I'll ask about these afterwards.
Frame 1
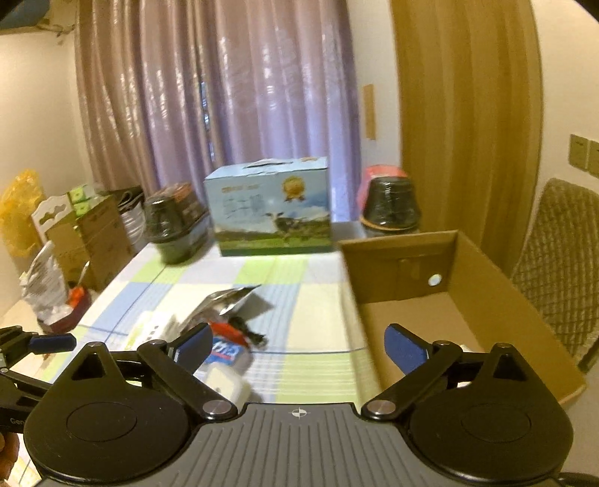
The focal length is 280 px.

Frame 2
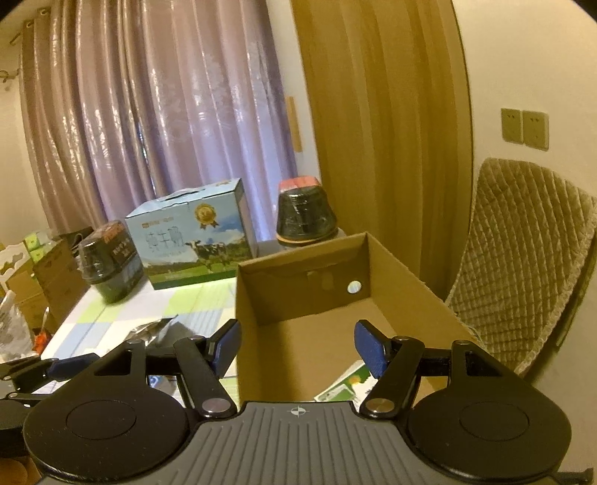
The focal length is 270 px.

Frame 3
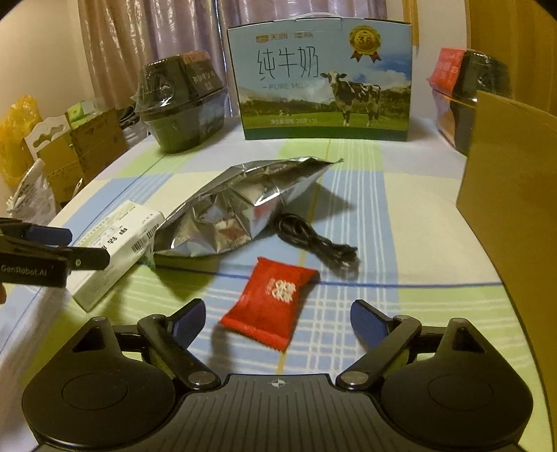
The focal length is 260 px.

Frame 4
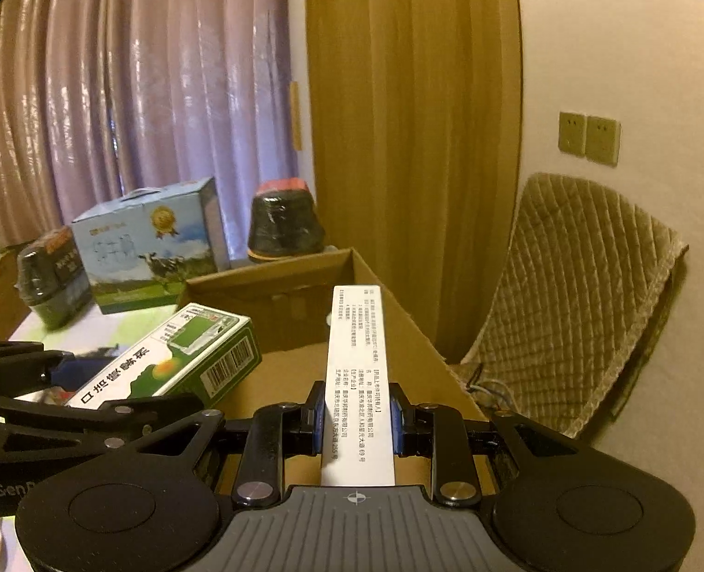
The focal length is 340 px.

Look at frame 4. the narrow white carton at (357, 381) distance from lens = 5.0 inches
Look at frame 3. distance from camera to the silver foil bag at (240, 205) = 8.0 inches
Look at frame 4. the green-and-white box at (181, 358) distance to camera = 6.2 inches
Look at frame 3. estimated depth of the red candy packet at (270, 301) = 6.4 inches
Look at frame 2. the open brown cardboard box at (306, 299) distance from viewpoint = 18.2 inches
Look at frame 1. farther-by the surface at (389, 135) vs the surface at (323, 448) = 28.4 inches
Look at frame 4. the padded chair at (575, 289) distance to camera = 21.8 inches
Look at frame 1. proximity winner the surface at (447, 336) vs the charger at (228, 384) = The charger at (228, 384)
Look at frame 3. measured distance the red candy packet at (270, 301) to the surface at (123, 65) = 69.9 inches
